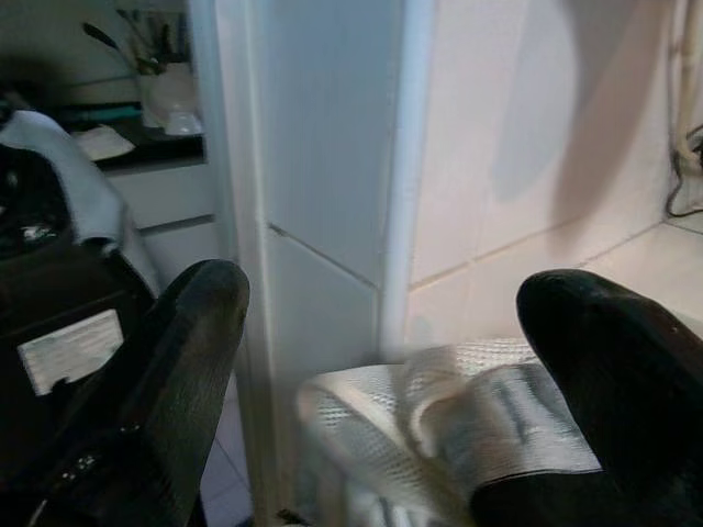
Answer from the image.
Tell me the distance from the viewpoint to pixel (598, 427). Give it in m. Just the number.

0.077

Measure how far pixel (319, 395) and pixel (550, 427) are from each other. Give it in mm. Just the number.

92

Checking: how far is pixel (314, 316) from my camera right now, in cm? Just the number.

29.5

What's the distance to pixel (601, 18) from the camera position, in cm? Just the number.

24.9

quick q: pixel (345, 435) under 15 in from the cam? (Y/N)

Y.

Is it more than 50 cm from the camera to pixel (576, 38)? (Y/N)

N.

